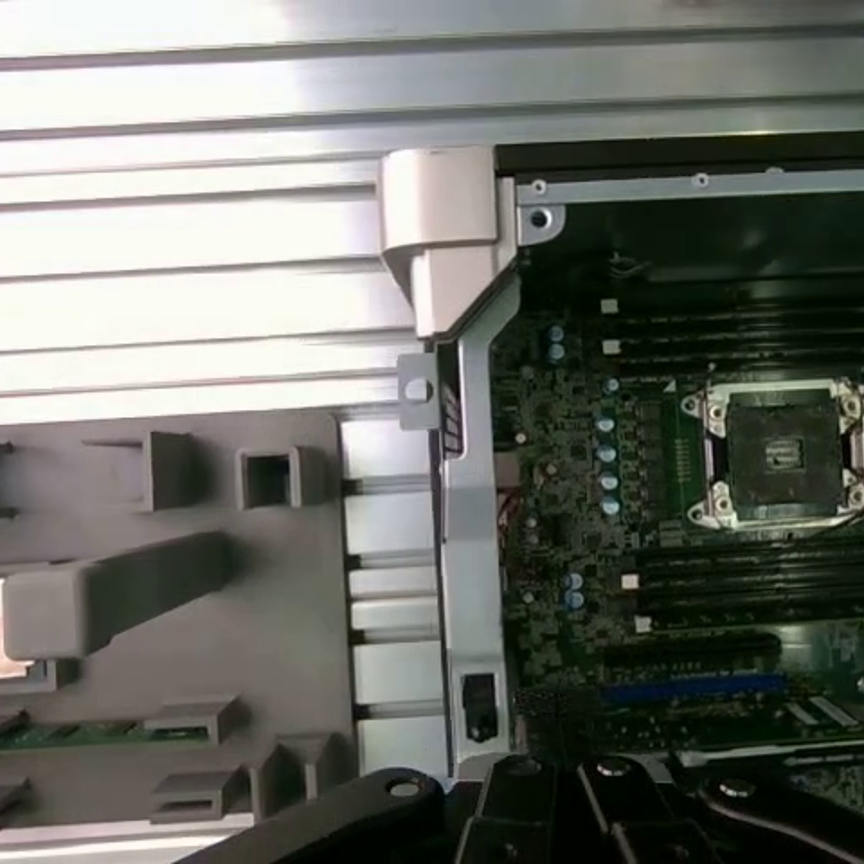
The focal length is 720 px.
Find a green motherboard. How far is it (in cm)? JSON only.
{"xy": [830, 625], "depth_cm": 36.4}
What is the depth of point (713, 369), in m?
0.365
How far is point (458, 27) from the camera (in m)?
0.390
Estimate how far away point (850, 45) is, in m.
0.394
